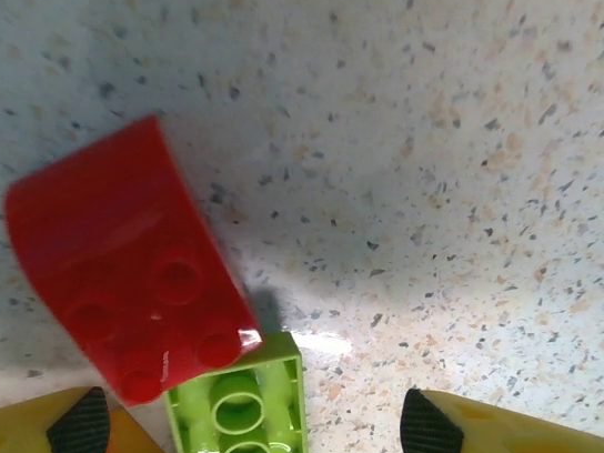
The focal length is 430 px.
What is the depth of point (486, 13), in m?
0.086
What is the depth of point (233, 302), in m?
0.083
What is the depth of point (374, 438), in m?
0.131
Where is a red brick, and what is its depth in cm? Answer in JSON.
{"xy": [121, 298], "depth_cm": 7.8}
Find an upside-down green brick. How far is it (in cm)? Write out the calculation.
Position in the image: (243, 443)
Edges: (172, 435), (305, 425)
Apparent size = √((305 - 172)² + (435 - 425)²) = 133 px
Actual size ≈ 3.2 cm
Depth = focal length · actual size / apparent size = 430 · 3.2 / 133 = 10.3 cm
